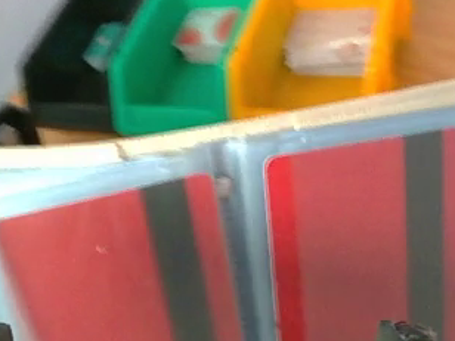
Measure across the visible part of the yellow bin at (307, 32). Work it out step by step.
Actual size ~ 14.8 cm
Edges: (240, 38), (409, 25)
Size in the image = sqrt((409 - 240)**2 + (38 - 25)**2) = 169 px
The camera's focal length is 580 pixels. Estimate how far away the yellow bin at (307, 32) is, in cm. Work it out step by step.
Distance = focal length * actual size / size in the image = 580 * 14.8 / 169 = 50.8 cm
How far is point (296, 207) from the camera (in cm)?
14.0
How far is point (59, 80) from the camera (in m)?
0.635
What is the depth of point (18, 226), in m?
0.134
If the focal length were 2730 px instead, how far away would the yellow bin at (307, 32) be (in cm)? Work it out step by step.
Distance = focal length * actual size / size in the image = 2730 * 14.8 / 169 = 239.1 cm
